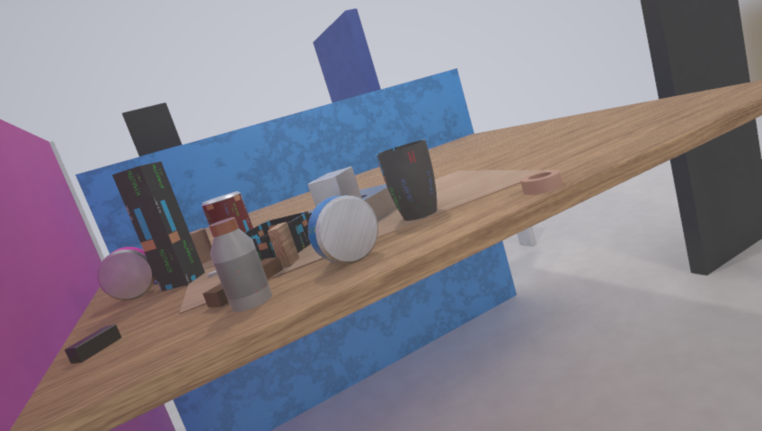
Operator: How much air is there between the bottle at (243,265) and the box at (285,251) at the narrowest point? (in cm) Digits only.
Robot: 8.7
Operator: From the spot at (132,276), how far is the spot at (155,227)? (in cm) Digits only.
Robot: 10.3
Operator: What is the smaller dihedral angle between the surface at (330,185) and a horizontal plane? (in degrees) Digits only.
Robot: 90
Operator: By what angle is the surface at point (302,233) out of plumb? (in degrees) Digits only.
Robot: 0
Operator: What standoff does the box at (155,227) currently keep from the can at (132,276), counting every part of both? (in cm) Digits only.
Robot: 1.4
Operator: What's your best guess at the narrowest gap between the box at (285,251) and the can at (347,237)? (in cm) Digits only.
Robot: 8.4
